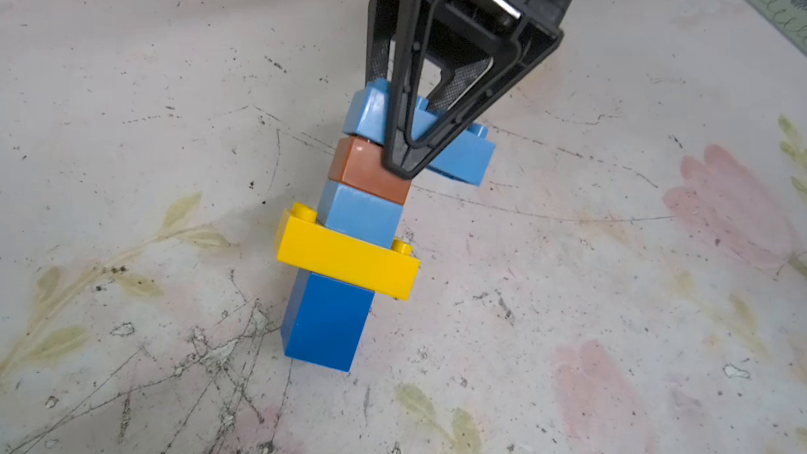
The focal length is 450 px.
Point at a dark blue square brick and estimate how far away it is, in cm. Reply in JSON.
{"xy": [324, 319], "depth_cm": 20.2}
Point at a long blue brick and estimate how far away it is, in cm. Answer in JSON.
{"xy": [459, 153], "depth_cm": 20.0}
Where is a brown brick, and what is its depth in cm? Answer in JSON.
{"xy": [366, 167], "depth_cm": 19.1}
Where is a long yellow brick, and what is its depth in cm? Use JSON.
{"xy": [348, 257], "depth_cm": 19.6}
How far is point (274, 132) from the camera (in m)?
0.29
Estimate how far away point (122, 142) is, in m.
0.27
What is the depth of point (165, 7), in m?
0.32
